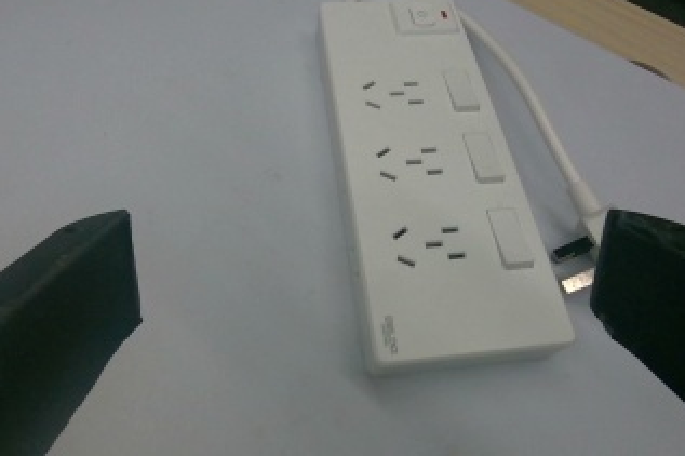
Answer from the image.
- Verify: width of the white power strip at (459, 286) > 0.1 m? Return JSON.
- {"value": false}
- At what distance from the camera does the white power strip at (459, 286) appear? Use m. Return JSON.
- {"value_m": 0.200}
